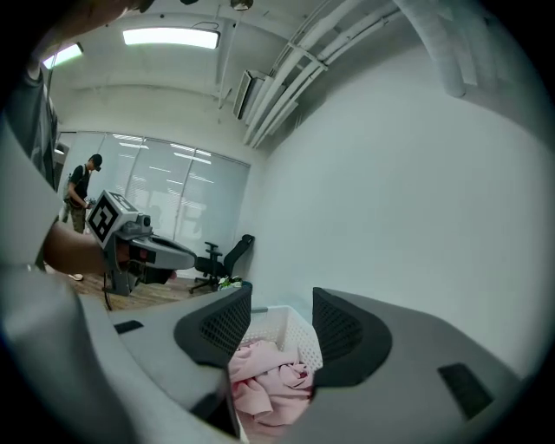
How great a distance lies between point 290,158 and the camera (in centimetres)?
154.5

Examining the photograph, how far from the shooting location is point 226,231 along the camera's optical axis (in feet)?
7.569

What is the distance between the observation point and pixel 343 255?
680 millimetres

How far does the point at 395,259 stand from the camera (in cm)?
43.6

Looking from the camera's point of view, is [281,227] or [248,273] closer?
[281,227]

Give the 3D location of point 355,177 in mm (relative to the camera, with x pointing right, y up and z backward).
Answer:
(455, 262, -692)

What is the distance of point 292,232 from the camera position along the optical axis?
118.1cm

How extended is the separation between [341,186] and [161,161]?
2732mm

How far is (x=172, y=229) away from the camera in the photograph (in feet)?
6.211

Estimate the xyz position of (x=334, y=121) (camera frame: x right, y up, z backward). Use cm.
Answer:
(47.3, 85.1, -91.7)

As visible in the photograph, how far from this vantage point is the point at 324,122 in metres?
1.032

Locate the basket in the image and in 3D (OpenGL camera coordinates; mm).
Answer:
(290, 328), at (43, -374, -389)

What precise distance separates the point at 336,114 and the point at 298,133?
25.19 inches

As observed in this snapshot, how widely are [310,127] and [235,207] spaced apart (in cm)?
175.5

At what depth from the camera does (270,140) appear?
2473mm

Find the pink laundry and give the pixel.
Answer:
(264, 381)

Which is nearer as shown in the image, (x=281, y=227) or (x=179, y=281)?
(x=281, y=227)

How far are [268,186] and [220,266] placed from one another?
4.991ft

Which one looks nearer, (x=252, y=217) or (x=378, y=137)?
(x=378, y=137)
